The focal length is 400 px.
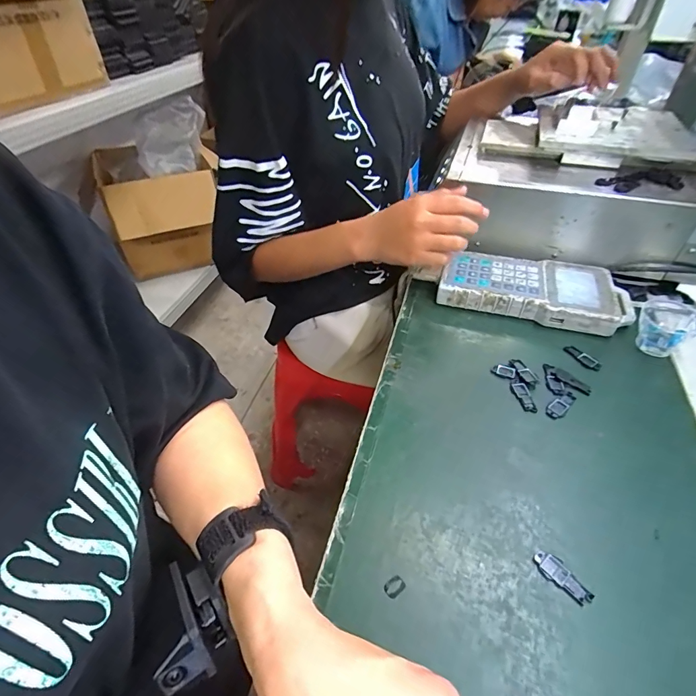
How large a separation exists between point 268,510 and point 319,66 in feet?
1.598

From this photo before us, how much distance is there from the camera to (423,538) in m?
0.307

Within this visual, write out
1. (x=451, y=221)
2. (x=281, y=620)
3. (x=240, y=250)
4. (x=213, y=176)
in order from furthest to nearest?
(x=213, y=176)
(x=240, y=250)
(x=451, y=221)
(x=281, y=620)

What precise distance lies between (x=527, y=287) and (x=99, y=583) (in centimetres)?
48.2

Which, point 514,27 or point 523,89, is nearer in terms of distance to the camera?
point 523,89

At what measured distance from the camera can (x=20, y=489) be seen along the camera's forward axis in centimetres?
17.3

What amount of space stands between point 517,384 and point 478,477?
116mm

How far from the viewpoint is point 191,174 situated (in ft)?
4.120

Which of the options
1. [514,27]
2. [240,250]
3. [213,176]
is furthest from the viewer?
[514,27]

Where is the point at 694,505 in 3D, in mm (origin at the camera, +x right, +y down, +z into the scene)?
(276, 126, 321)

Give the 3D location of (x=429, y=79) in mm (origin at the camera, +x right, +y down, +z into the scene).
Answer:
(143, -471, 704)

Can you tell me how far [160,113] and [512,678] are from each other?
146.7 centimetres

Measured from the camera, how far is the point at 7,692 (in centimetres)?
16.1

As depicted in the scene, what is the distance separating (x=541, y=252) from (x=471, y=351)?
0.629ft

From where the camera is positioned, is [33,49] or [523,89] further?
[33,49]

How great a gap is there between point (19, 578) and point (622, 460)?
0.419 m

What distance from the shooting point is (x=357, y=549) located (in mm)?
303

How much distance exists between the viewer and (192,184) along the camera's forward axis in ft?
4.176

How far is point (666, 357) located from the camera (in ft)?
1.435

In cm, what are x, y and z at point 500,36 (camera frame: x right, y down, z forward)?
(71.4, -146.1, 188.5)

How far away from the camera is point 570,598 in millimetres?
277

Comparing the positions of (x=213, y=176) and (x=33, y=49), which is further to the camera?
(x=213, y=176)

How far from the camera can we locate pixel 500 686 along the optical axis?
9.67 inches
